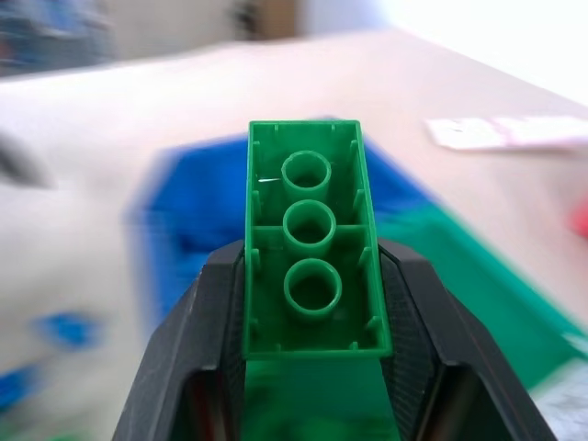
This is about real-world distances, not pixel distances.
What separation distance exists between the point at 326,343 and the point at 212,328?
0.03 meters

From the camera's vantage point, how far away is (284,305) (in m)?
0.08

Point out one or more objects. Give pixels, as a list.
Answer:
- green brick (315, 239)

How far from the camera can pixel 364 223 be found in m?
0.09

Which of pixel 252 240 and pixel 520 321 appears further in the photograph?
pixel 520 321

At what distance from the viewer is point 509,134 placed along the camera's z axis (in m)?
0.41

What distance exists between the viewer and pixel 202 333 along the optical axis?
60 mm

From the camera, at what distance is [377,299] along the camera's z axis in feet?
0.24

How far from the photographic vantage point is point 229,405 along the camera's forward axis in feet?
0.20

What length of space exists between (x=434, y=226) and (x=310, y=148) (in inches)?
5.42

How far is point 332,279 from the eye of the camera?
7.9 cm

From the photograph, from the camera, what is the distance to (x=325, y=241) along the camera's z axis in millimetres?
80

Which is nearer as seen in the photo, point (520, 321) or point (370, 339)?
point (370, 339)

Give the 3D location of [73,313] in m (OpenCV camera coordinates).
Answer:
(-0.144, 0.063, 0.242)

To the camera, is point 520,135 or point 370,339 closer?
point 370,339

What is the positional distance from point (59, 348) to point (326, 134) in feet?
0.73

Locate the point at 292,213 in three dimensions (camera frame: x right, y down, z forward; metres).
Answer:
(0.001, -0.001, 0.084)
